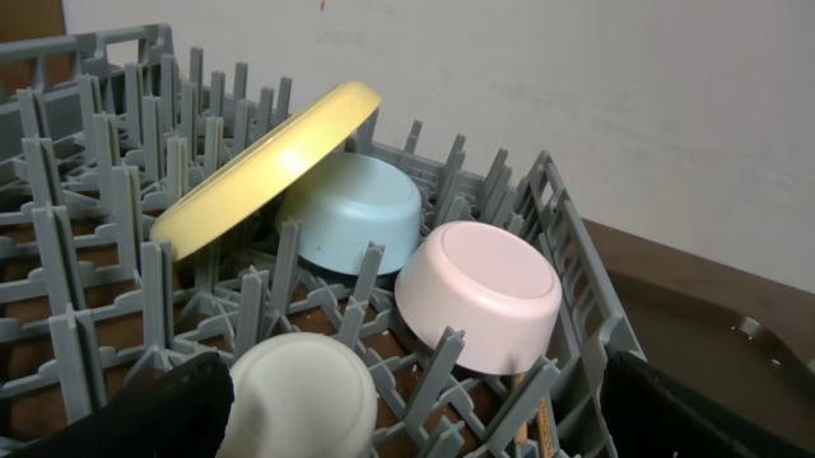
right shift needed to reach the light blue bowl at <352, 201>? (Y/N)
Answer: N
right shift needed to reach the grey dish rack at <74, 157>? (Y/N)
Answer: N
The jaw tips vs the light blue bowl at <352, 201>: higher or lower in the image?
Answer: In the image, the jaw tips appear lower than the light blue bowl at <352, 201>.
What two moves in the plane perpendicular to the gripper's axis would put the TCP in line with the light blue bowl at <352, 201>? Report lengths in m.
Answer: Shift 0.04 m left and 0.04 m down.
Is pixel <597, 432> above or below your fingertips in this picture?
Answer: Pixel <597, 432> appears below the fingertips in the picture.
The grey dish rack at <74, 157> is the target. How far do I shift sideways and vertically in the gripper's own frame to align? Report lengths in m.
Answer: Shift 0.30 m left and 0.03 m down.
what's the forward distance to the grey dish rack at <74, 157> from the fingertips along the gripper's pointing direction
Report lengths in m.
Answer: 0.28 m from the fingertips.
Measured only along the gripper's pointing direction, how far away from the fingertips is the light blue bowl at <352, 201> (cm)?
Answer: 19 cm more.
